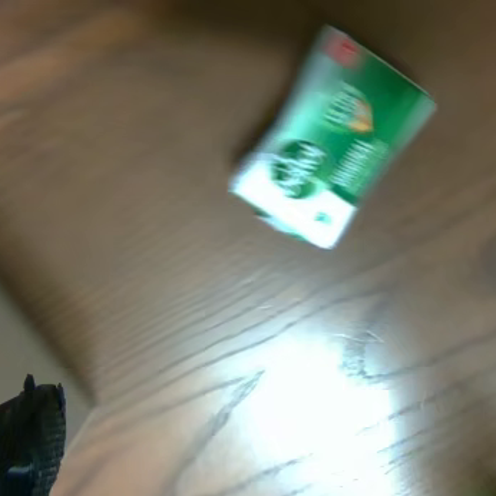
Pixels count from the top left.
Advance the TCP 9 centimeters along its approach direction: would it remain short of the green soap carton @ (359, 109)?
Yes
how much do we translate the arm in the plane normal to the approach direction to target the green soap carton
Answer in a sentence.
The move is 2.8 centimeters right and 4.5 centimeters up.
